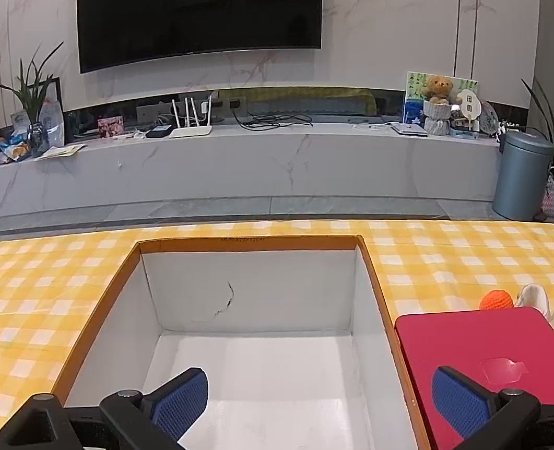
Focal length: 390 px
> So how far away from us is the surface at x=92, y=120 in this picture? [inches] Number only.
76.7
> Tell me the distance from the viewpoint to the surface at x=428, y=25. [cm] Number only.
165.4
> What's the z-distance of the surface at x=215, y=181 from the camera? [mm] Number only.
1803
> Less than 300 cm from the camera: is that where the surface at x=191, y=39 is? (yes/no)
yes
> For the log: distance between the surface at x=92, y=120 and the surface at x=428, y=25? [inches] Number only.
71.2
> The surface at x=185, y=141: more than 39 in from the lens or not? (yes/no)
yes
